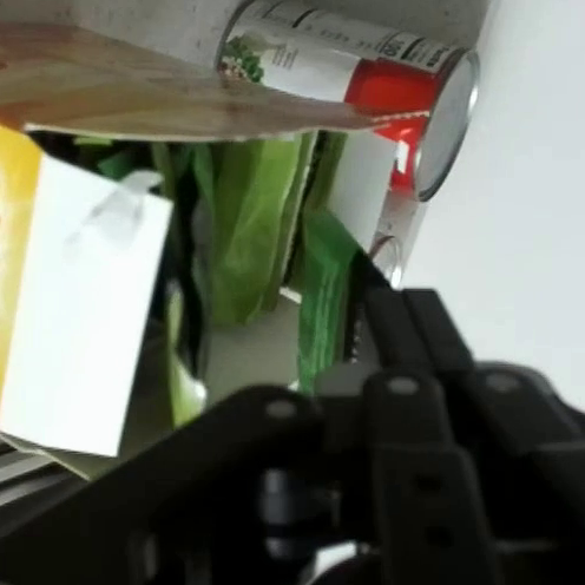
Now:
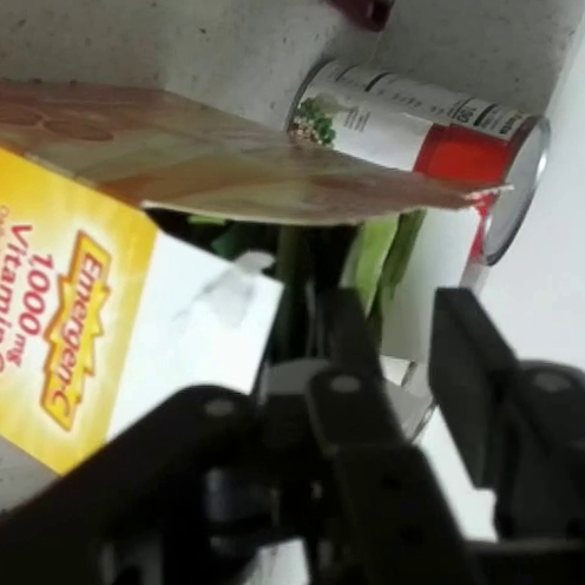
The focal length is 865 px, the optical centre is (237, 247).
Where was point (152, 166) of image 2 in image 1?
[43, 93]
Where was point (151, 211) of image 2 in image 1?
[34, 134]
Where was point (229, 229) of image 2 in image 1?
[118, 150]
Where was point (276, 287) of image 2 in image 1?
[165, 205]
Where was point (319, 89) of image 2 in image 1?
[245, 26]
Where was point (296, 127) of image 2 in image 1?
[225, 67]
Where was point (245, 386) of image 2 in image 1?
[137, 308]
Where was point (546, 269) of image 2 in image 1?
[481, 203]
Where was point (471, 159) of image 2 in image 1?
[399, 93]
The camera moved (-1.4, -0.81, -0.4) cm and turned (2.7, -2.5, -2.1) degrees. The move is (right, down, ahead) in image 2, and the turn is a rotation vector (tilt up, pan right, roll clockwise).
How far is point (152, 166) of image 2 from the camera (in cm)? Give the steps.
Same point in image 1: (43, 93)
Lens distortion: small
Corrected for the turn = (43, 93) rotated by (-2.7, 2.5, 2.1) degrees = (88, 130)
Parallax in x = 88 - 152 = -64 px
Pixels from centre = 88 - 237 = -149 px
Depth = (focal length * move right - pixels from centre * move ahead) / parallax = (865 * (-1.4) - (-149) * (-0.4)) / (-64) = (-1211 - 59.6) / (-64) = -1270.6 / (-64) = 19.9 cm
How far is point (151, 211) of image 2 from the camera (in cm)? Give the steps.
Same point in image 1: (34, 134)
Lens distortion: small
Corrected for the turn = (34, 134) rotated by (-2.7, 2.5, 2.1) degrees = (78, 170)
Parallax in x = 78 - 151 = -73 px
Pixels from centre = 78 - 237 = -159 px
Depth = (focal length * move right - pixels from centre * move ahead) / parallax = (865 * (-1.4) - (-159) * (-0.4)) / (-73) = (-1211 - 63.6) / (-73) = -1274.6 / (-73) = 17.5 cm
